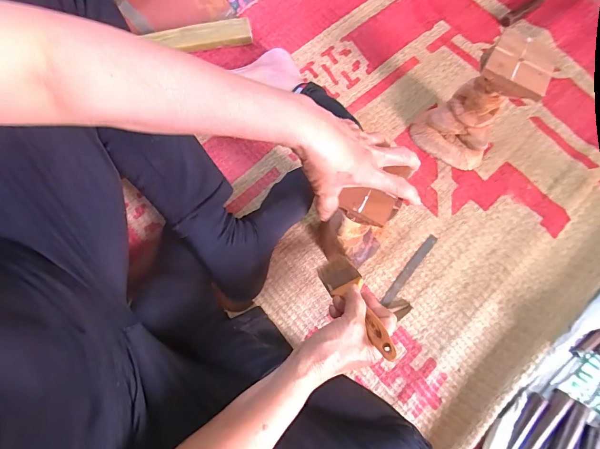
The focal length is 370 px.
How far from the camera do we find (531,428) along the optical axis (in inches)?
19.13

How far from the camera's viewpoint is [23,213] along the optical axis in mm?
356

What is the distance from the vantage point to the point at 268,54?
1.890 feet

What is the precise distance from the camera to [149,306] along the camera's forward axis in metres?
0.43

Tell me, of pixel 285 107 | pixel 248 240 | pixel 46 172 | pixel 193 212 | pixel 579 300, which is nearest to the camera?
pixel 285 107

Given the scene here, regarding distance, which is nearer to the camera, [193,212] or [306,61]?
[193,212]

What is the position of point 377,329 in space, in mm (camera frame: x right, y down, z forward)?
(83, 113, 392)

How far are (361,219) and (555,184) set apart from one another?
1.295 ft

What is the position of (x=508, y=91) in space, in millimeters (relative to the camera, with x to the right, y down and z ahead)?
(258, -165, 453)

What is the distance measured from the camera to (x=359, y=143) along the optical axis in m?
0.35

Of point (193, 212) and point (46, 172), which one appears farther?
point (193, 212)

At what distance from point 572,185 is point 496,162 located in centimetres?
12.3

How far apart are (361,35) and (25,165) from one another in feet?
1.77

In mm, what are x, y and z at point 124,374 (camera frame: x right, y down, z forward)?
(-161, 138, 336)

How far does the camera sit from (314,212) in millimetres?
559

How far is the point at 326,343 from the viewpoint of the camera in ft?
1.23

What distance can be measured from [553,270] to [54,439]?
2.069 ft

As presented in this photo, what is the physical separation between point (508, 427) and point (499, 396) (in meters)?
0.04

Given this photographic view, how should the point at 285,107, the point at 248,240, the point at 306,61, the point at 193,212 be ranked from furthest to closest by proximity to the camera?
the point at 306,61
the point at 248,240
the point at 193,212
the point at 285,107

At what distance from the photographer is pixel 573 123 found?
63.0 cm

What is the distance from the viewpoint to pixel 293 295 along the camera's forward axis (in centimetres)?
53.0

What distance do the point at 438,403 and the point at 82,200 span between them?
51.1 cm

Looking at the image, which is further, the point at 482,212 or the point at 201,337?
the point at 482,212
